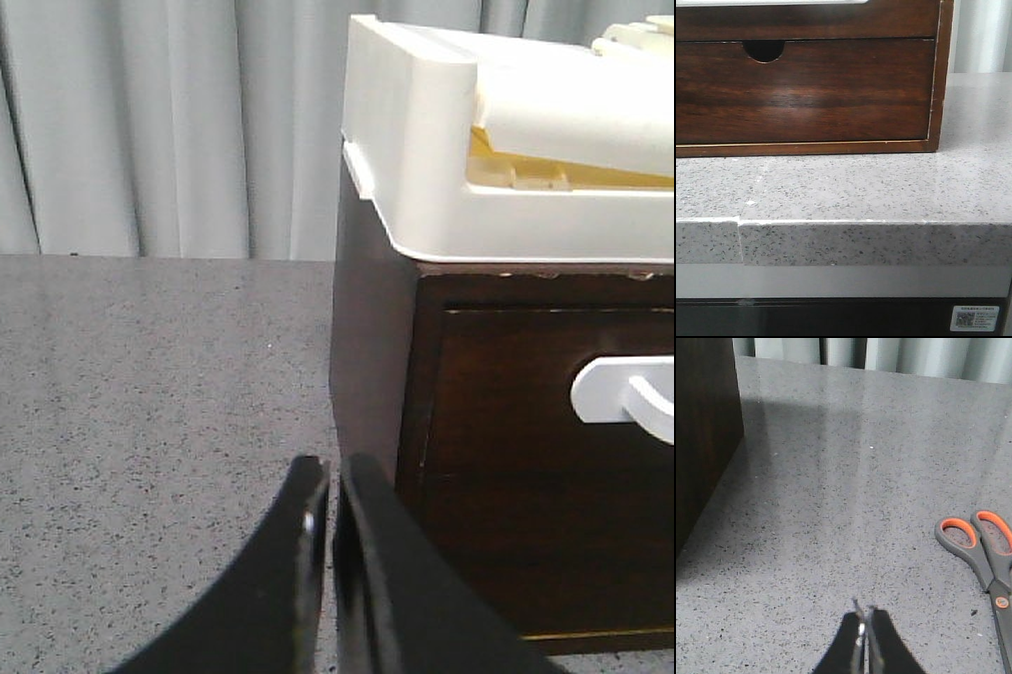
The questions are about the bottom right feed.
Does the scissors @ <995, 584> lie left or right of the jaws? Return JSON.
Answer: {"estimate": "right"}
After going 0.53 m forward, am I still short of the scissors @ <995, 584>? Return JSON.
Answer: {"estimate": false}
